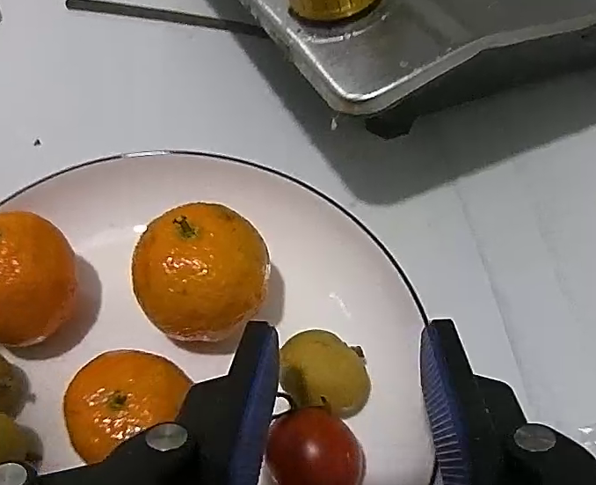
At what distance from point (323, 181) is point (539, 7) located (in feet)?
0.398

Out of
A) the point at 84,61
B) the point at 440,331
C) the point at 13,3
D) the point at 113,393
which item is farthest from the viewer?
the point at 13,3

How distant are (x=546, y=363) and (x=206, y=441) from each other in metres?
0.147

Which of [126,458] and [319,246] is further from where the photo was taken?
[319,246]

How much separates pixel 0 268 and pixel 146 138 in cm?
12.0

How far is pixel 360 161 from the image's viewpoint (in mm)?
247

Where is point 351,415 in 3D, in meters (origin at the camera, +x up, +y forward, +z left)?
(-0.052, 0.156, -0.015)

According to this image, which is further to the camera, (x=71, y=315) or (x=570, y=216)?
(x=570, y=216)

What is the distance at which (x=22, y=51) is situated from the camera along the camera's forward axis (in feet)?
1.007

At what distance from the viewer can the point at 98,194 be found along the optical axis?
0.198 metres

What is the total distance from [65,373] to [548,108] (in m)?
0.276

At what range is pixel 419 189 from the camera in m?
0.237

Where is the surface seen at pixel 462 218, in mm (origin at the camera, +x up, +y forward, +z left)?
(10, 227, -71)

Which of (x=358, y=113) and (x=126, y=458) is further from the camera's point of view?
(x=358, y=113)

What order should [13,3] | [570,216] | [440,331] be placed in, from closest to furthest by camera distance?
[440,331]
[570,216]
[13,3]

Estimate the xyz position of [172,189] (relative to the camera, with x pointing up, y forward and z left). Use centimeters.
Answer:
(1.9, 20.1, 4.8)

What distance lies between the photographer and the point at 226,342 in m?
0.180

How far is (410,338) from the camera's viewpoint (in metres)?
0.158

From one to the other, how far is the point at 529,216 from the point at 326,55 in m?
0.117

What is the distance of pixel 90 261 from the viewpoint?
196 millimetres

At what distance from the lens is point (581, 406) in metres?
0.172

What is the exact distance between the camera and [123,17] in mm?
331

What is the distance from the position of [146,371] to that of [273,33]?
0.469ft
